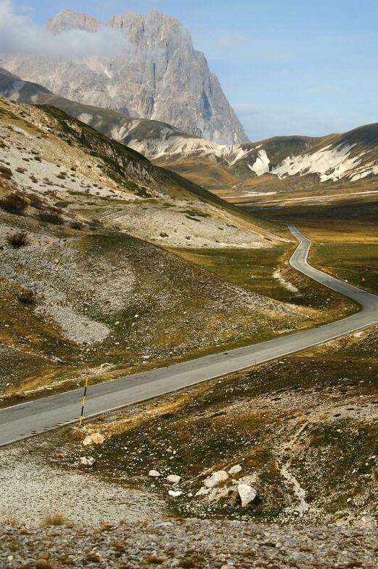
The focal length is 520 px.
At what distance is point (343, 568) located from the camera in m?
12.5

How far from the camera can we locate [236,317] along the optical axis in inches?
1902

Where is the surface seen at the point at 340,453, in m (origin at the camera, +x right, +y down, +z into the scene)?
(5.32, 5.93, 18.34)

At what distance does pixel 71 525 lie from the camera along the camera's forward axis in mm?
15345

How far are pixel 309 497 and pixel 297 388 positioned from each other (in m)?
9.76

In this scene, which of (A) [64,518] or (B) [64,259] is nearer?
(A) [64,518]

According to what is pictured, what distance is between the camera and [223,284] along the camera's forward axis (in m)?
54.8

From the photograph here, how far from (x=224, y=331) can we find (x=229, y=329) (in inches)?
22.1

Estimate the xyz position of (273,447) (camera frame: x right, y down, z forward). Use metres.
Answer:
(3.25, 6.23, 19.97)

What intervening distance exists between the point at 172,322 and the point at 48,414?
20.5m

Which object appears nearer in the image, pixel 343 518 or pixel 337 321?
pixel 343 518

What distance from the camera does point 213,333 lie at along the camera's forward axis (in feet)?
148

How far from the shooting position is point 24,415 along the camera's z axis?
26753 millimetres

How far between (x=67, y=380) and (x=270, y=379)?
13.0 metres

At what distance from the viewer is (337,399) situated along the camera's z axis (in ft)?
75.8

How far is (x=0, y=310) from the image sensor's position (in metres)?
43.3

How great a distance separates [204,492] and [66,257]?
41031mm

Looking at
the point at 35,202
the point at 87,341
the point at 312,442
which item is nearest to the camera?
the point at 312,442

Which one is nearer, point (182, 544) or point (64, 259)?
point (182, 544)

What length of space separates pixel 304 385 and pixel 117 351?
19.4 metres

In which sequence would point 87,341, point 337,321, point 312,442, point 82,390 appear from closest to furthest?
point 312,442, point 82,390, point 87,341, point 337,321

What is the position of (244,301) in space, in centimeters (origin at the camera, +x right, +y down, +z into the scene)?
(555, 168, 5130)

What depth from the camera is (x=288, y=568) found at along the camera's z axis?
12.6 meters
